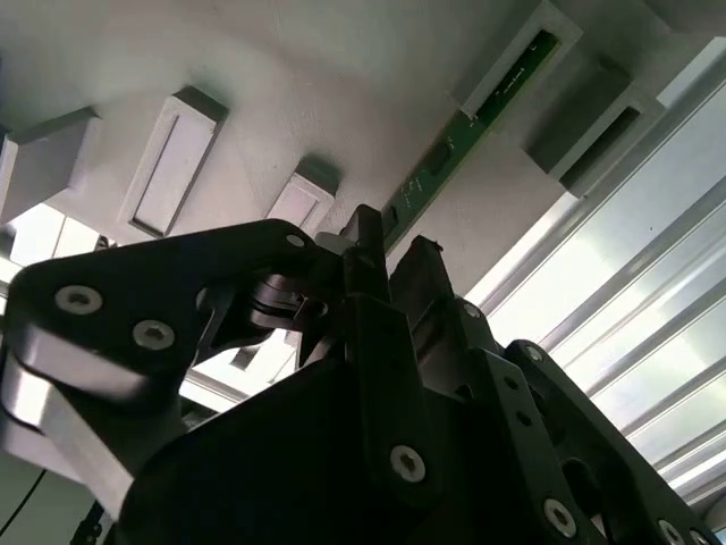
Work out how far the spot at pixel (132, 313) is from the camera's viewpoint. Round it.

Around 7 centimeters

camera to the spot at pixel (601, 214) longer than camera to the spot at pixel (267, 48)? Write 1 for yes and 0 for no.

1

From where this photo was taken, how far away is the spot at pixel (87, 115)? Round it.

Around 16 centimeters

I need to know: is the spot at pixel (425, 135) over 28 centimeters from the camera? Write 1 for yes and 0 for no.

0

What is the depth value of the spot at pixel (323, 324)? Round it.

Around 11 centimeters

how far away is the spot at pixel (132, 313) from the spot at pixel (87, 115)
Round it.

Around 12 centimeters

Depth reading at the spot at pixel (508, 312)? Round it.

Around 21 centimeters

